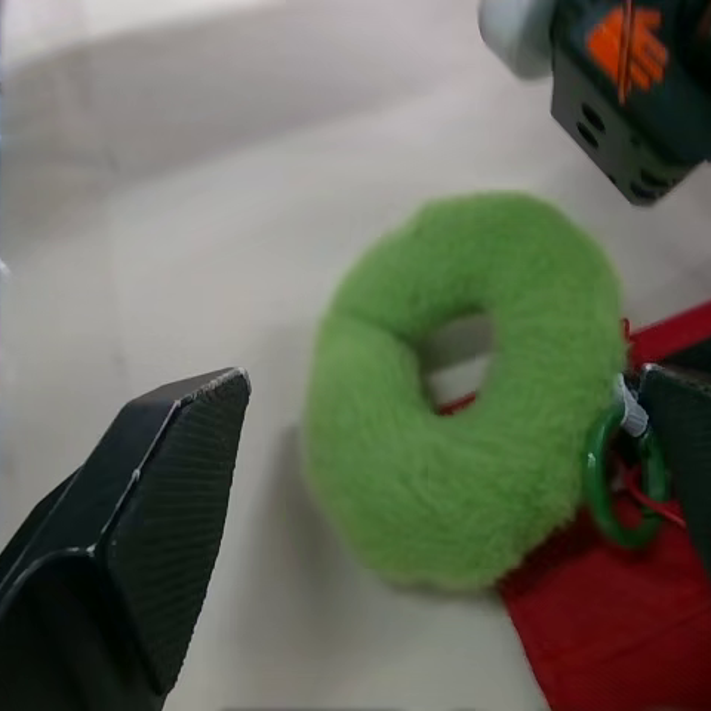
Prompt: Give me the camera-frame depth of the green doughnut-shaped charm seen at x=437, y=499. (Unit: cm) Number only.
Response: 9.7

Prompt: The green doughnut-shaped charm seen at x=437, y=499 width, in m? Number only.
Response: 0.054

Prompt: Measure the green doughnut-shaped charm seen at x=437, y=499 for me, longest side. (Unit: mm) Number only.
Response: 77

